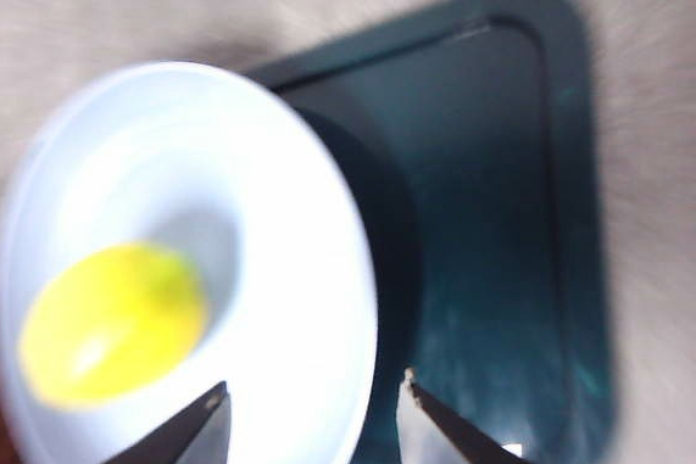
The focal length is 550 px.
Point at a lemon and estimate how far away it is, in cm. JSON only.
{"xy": [123, 316], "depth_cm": 19.0}
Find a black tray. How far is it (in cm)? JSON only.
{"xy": [450, 111], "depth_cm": 18.2}
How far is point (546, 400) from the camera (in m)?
0.174
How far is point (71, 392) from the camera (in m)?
0.201
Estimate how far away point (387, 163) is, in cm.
19.4
